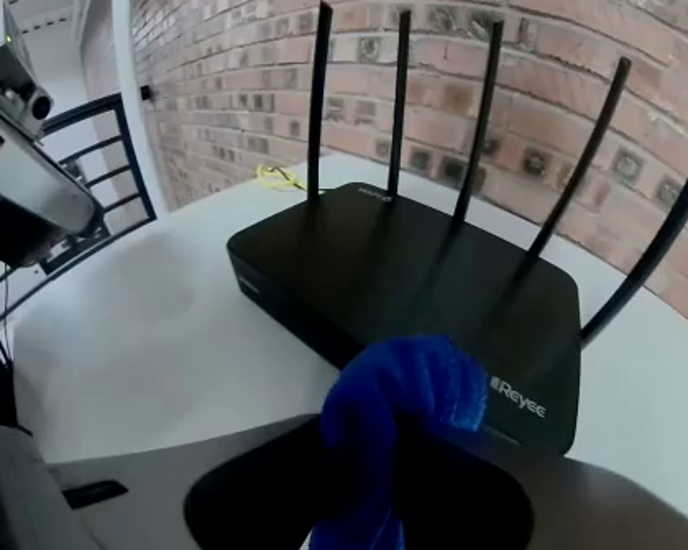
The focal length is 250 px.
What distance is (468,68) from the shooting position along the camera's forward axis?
292 millimetres

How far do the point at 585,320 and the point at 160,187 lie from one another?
69.36 inches

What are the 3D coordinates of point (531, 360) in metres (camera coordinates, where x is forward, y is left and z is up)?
(0.112, -0.105, -0.048)

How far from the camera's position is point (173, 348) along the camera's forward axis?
0.163 meters

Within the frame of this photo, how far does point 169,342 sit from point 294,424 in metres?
0.142

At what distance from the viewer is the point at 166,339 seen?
0.168m

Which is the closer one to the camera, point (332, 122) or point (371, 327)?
point (371, 327)

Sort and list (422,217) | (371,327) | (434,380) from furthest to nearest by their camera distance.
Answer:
(422,217)
(371,327)
(434,380)

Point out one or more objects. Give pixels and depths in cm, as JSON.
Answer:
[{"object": "rolled bright blue fuzzy cloth", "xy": [401, 378], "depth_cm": 9.0}]

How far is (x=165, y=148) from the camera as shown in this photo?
1230 millimetres

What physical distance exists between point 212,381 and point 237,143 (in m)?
0.846

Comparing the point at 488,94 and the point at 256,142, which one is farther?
the point at 256,142

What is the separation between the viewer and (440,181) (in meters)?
0.421

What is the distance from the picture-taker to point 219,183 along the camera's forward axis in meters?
0.975

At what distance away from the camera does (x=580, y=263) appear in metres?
0.272

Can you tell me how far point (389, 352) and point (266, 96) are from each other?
73.5 cm

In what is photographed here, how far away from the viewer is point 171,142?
1.127 m

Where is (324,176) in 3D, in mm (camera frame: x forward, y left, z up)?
(409, 35, 168)
